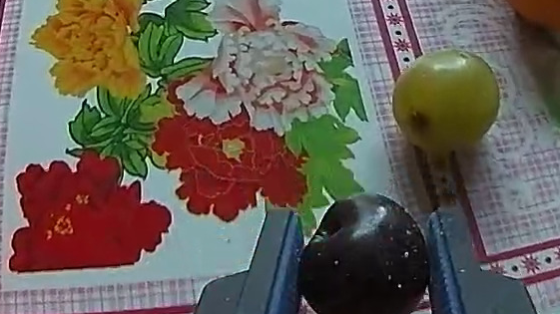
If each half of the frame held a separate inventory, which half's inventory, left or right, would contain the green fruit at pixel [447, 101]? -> Right
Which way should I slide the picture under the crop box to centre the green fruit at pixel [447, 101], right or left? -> Left
